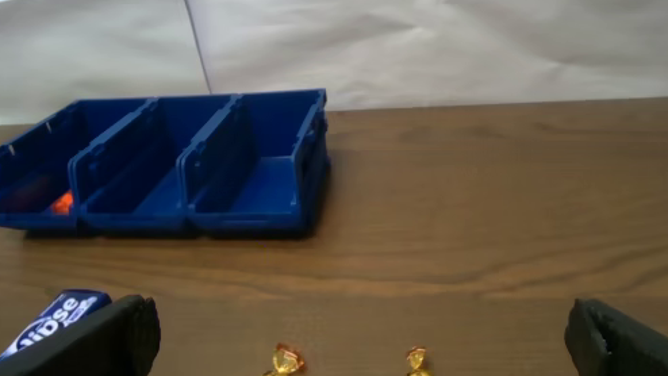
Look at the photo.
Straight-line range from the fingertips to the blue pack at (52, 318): 29.9 centimetres.
